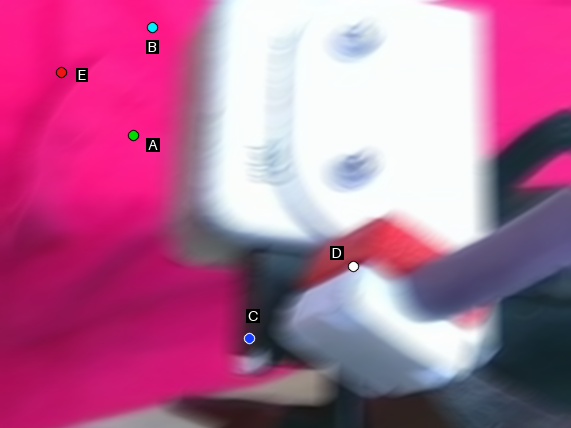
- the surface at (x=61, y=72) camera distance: 0.324 m
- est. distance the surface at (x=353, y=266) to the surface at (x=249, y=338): 0.023 m
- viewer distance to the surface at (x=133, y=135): 0.336 m
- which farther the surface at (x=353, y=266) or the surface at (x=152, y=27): The surface at (x=152, y=27)
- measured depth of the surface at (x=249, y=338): 0.121 m
